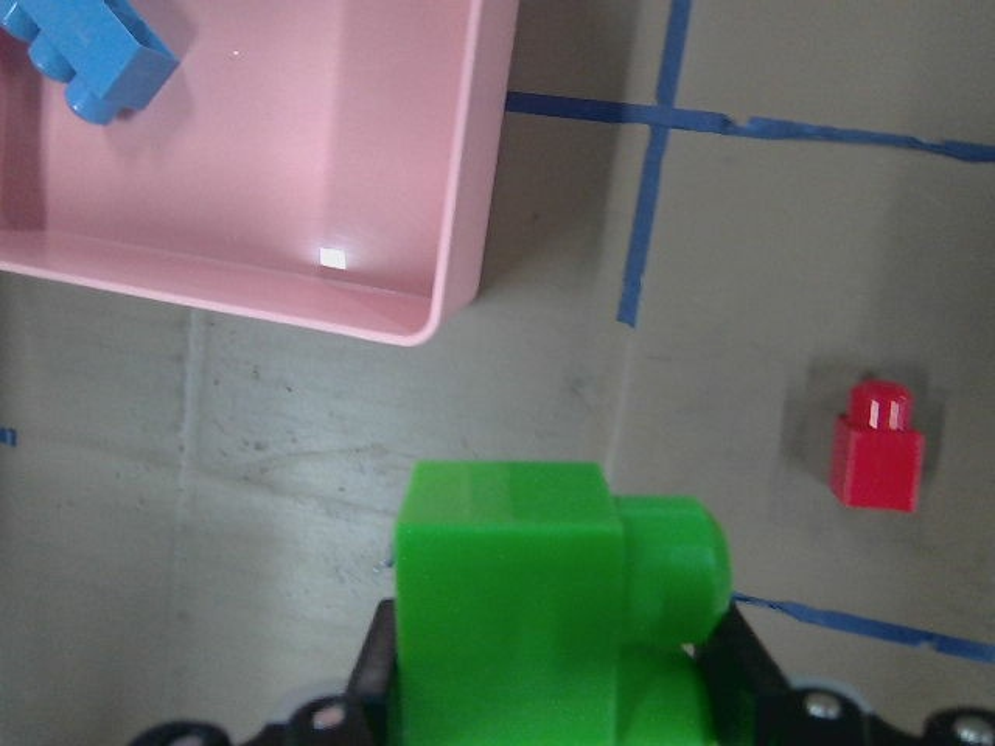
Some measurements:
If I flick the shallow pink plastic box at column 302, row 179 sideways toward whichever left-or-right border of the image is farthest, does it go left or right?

right

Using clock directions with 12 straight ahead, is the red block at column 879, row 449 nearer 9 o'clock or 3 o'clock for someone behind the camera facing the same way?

3 o'clock

